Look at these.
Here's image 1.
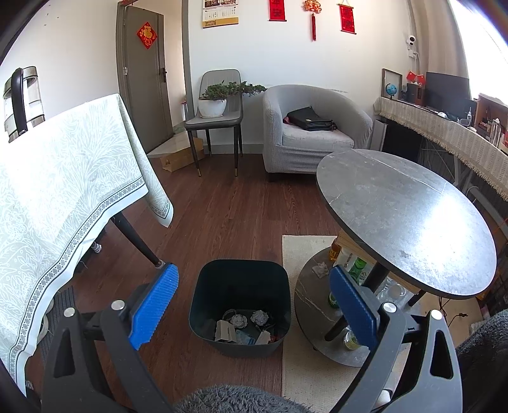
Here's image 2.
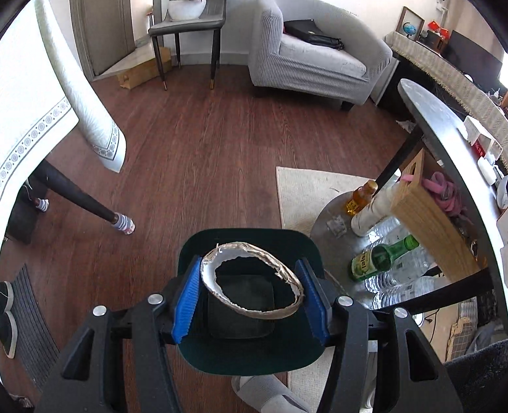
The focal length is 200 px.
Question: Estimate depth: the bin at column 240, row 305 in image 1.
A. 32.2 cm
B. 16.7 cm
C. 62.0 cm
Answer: C

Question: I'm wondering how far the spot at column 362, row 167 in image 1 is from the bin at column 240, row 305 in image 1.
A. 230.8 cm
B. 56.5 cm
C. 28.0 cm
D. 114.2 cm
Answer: B

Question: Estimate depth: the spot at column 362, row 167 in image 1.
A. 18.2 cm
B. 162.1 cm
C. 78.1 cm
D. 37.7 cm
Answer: D

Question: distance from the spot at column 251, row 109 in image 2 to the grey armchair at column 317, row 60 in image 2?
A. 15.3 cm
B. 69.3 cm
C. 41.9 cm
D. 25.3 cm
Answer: C

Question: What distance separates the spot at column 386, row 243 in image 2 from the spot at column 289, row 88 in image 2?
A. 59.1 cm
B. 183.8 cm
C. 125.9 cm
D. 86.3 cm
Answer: D

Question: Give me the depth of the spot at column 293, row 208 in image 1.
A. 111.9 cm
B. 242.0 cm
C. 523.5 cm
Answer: A

